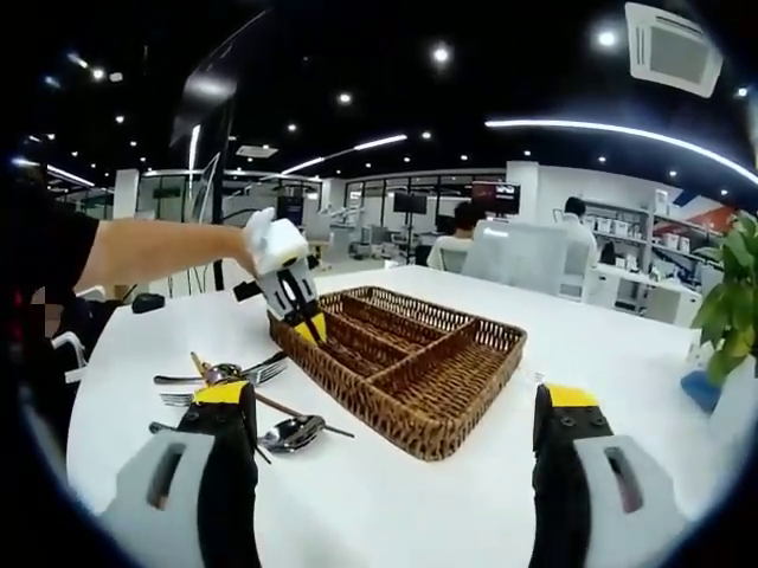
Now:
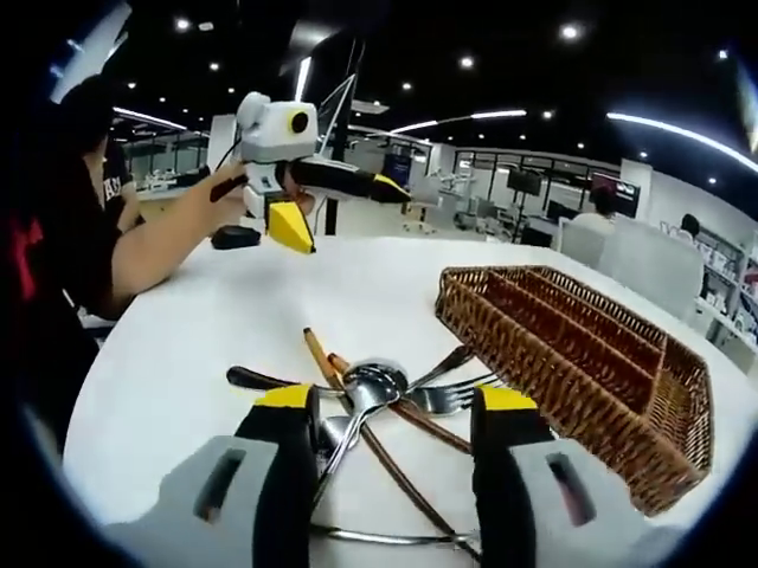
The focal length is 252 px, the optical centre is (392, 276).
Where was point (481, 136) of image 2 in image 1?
[368, 165]
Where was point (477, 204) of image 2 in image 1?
[371, 232]
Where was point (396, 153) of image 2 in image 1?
[288, 194]
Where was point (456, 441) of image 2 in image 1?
[261, 397]
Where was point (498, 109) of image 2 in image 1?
[379, 137]
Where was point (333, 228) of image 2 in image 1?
[221, 284]
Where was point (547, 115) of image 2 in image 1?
[426, 135]
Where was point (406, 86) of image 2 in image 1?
[292, 128]
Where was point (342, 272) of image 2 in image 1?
[218, 318]
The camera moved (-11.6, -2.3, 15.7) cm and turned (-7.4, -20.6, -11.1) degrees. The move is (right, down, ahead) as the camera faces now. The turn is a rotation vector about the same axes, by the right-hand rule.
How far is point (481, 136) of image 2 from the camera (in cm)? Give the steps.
Same point in image 1: (368, 165)
Lens distortion: too large to triangulate
Depth ≈ 495.8 cm
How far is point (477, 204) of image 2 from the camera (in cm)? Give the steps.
Same point in image 1: (371, 232)
Lens distortion: small
Without the rotation = (371, 232) rotated by (7.4, 20.6, 11.1) degrees = (477, 200)
Shift in y = 200 - 204 = -4 px, too small to triangulate
Depth ≈ 502.5 cm
